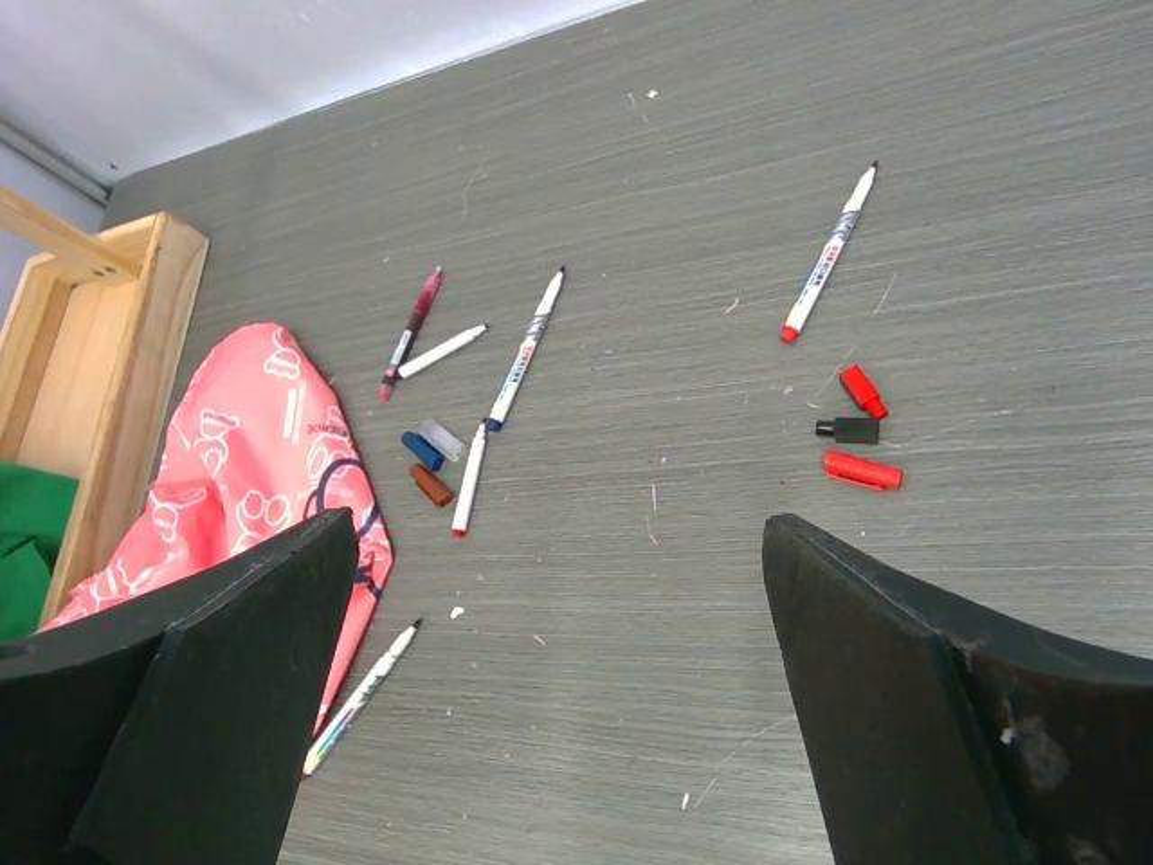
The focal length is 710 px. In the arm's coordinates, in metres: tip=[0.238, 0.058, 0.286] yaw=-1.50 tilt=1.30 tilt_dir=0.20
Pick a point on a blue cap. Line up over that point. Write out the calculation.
Blue cap: at (415, 440)
Spot straight below the gripper: (770, 655)
Gap right in the picture ≈ -0.240 m
Gap up in the picture ≈ 0.162 m
Picture right, in the arm's axes = (cos(yaw), sin(yaw)) = (cos(-1.50), sin(-1.50)) = (0.071, -0.997)
Picture up, in the arm's axes = (-sin(yaw), cos(yaw)) = (0.997, 0.071)
Move = gap right · picture right + gap up · picture up = -0.240 · (0.071, -0.997) + 0.162 · (0.997, 0.071) = (0.144, 0.251) m
Target = tip + move = (0.238, 0.058) + (0.144, 0.251) = (0.382, 0.309) m
Length of the move = √(0.144² + 0.251²) = 0.289 m
Lined up before the move (within 0.02 m)? 0.289 ≥ 0.02, so no
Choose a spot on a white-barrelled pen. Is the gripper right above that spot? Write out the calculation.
White-barrelled pen: at (471, 334)
Spot straight below the gripper: (770, 655)
Gap right in the picture ≈ -0.196 m
Gap up in the picture ≈ 0.242 m
Picture right, in the arm's axes = (cos(yaw), sin(yaw)) = (cos(-1.50), sin(-1.50)) = (0.071, -0.997)
Picture up, in the arm's axes = (-sin(yaw), cos(yaw)) = (0.997, 0.071)
Move = gap right · picture right + gap up · picture up = -0.196 · (0.071, -0.997) + 0.242 · (0.997, 0.071) = (0.227, 0.213) m
Target = tip + move = (0.238, 0.058) + (0.227, 0.213) = (0.465, 0.271) m
Length of the move = √(0.227² + 0.213²) = 0.311 m
Lined up (within 0.02 m)? 0.311 ≥ 0.02, so no
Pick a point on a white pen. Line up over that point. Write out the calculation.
White pen: at (854, 206)
Spot straight below the gripper: (770, 655)
Gap right in the picture ≈ 0.083 m
Gap up in the picture ≈ 0.268 m
Picture right, in the arm's axes = (cos(yaw), sin(yaw)) = (cos(-1.50), sin(-1.50)) = (0.071, -0.997)
Picture up, in the arm's axes = (-sin(yaw), cos(yaw)) = (0.997, 0.071)
Move = gap right · picture right + gap up · picture up = 0.083 · (0.071, -0.997) + 0.268 · (0.997, 0.071) = (0.273, -0.064) m
Target = tip + move = (0.238, 0.058) + (0.273, -0.064) = (0.511, -0.006) m
Length of the move = √(0.273² + (-0.064)²) = 0.280 m
Lined up before the move (within 0.02 m)? 0.280 ≥ 0.02, so no
